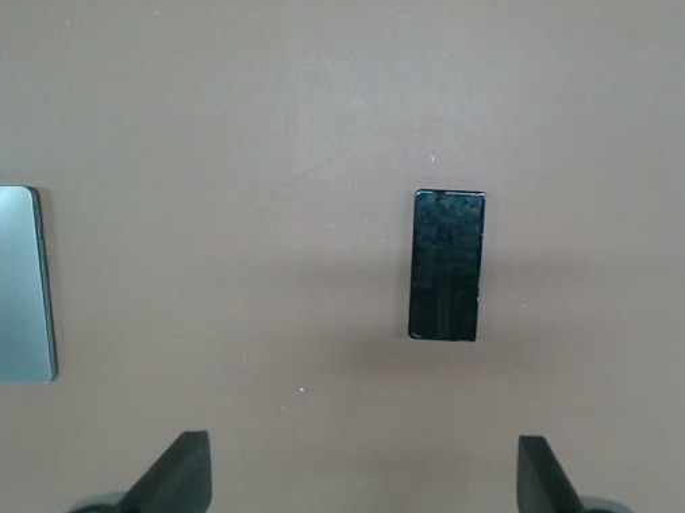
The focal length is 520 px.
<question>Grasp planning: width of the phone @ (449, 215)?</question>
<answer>Around 0.069 meters.</answer>
